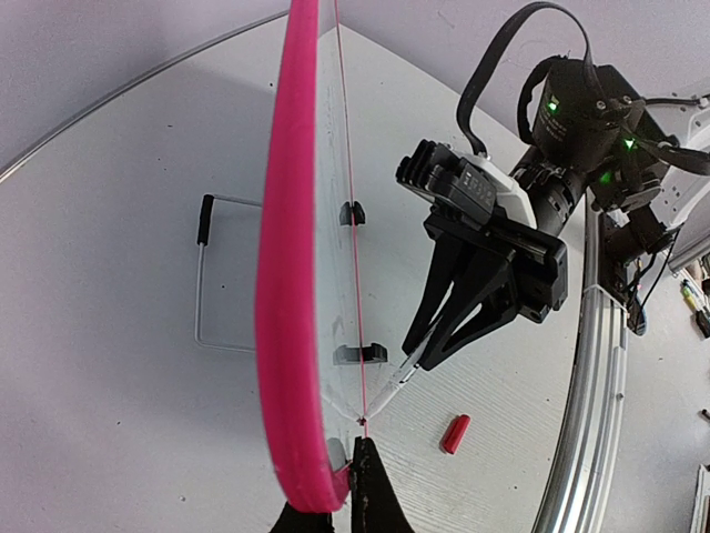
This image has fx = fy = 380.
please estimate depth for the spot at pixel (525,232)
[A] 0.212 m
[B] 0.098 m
[A]
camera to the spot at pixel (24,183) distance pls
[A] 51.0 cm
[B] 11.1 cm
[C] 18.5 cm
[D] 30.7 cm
[D]
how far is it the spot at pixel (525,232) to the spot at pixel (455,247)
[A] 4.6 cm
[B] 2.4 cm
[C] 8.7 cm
[A]
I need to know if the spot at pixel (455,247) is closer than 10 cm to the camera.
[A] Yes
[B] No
[B]
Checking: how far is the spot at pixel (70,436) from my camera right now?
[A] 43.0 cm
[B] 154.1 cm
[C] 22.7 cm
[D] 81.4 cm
[C]
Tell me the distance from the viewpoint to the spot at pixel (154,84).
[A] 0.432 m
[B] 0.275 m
[A]
